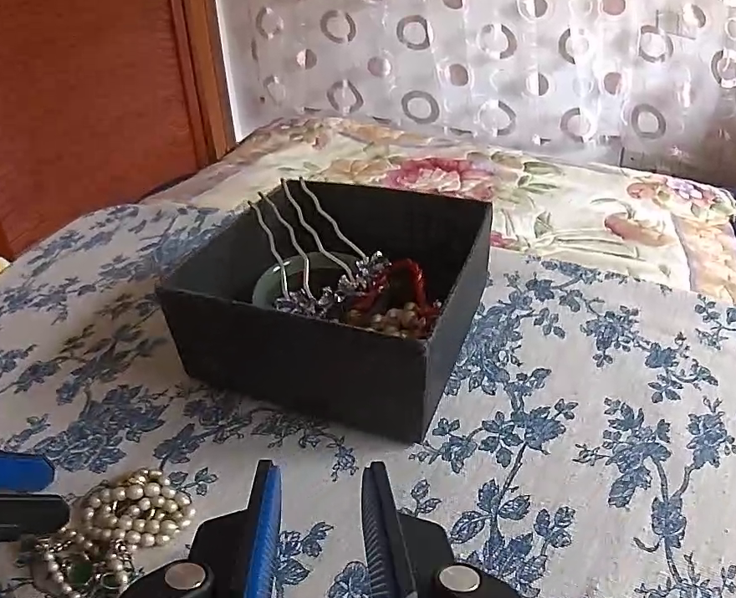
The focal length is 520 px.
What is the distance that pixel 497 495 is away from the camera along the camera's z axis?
0.616ft

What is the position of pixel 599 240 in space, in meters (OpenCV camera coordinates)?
(0.459, -0.123, 0.947)

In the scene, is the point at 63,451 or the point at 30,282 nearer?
the point at 63,451

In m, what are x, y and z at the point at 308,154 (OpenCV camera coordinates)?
(-0.149, -0.378, 1.299)

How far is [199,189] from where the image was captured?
1065 millimetres

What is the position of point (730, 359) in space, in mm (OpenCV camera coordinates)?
(210, 28, 242)

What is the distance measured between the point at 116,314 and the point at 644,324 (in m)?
0.324

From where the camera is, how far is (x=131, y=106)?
1.086 metres

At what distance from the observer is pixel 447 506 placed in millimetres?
185

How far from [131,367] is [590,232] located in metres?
0.939

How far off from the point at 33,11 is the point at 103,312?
882 mm

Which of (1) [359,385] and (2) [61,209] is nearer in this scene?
(1) [359,385]

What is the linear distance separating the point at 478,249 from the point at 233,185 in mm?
947

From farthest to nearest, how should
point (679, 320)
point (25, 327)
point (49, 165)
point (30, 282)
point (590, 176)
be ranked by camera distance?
point (590, 176)
point (49, 165)
point (30, 282)
point (25, 327)
point (679, 320)

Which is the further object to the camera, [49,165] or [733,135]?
[733,135]

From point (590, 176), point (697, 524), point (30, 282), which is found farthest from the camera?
point (590, 176)

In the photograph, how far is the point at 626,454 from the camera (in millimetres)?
198

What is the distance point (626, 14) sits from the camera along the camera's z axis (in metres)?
1.551

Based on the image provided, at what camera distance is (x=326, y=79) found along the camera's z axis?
211.7 cm

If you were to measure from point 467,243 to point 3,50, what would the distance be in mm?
962

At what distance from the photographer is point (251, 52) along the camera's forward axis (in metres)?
2.131

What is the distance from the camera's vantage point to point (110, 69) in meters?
0.995

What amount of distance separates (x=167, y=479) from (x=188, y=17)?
4.431 feet
